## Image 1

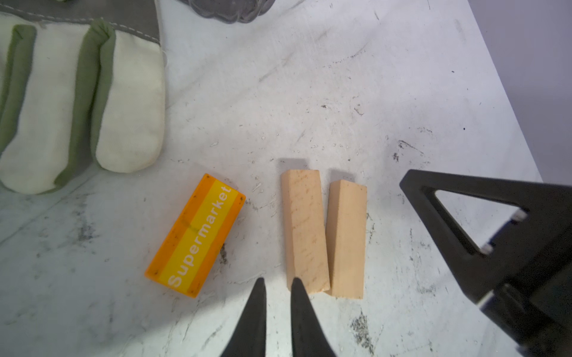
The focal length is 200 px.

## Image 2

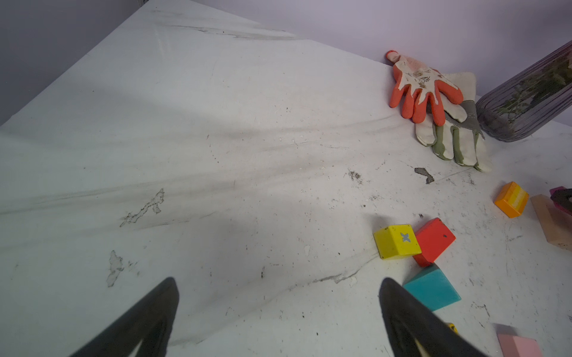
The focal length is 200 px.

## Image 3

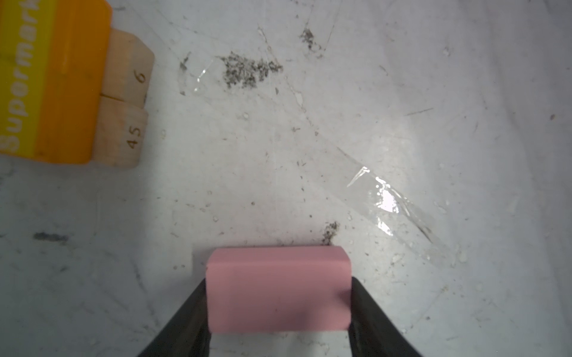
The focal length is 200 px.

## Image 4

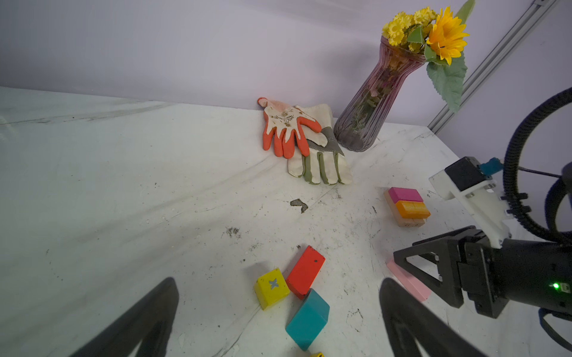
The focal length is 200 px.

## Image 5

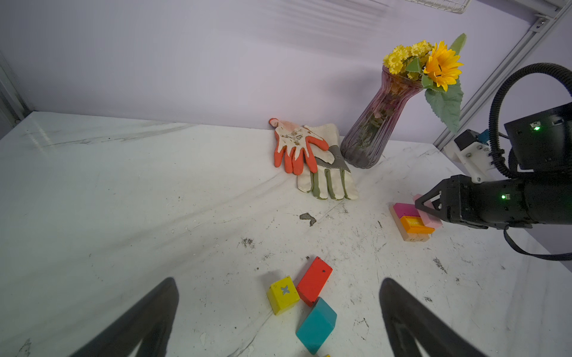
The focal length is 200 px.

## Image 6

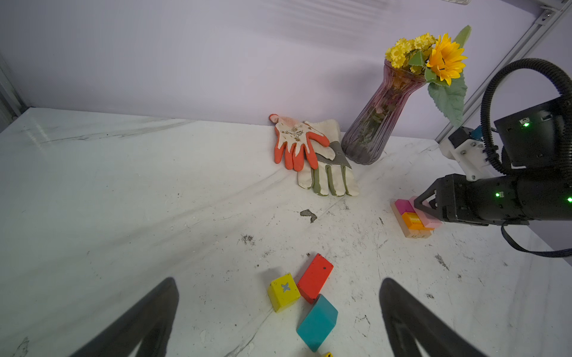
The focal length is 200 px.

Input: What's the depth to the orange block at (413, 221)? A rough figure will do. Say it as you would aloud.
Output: thirty-eight centimetres
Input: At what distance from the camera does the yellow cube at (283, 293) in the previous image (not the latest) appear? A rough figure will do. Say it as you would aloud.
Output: twenty-five centimetres
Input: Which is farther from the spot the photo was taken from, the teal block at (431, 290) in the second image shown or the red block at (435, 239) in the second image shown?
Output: the red block
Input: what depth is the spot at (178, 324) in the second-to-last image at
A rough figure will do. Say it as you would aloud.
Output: twenty-three centimetres
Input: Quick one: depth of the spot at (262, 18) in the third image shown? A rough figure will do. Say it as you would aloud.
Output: nine centimetres
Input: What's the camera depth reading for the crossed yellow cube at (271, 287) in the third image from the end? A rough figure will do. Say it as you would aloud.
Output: twenty-three centimetres
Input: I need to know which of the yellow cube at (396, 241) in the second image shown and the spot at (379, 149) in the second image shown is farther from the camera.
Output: the spot at (379, 149) in the second image shown
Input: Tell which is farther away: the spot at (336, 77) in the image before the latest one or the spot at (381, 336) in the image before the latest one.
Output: the spot at (336, 77) in the image before the latest one
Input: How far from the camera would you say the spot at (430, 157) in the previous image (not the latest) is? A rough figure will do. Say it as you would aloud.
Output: sixty-six centimetres
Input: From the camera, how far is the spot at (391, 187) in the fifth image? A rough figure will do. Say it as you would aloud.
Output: fifty centimetres
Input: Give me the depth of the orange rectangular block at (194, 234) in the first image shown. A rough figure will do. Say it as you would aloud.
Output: eleven centimetres
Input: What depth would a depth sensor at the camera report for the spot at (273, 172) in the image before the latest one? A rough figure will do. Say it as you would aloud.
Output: forty-four centimetres
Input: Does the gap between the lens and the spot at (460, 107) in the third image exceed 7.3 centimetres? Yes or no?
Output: yes
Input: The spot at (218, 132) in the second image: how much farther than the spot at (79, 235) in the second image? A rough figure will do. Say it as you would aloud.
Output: nine centimetres
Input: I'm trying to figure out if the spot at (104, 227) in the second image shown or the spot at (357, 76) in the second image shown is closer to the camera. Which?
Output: the spot at (104, 227) in the second image shown
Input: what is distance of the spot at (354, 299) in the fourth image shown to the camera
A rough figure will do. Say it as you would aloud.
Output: twenty-seven centimetres
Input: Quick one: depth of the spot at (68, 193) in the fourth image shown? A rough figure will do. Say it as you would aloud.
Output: twenty-seven centimetres
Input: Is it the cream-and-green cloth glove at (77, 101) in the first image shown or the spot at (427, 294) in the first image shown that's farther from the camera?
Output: the spot at (427, 294) in the first image shown
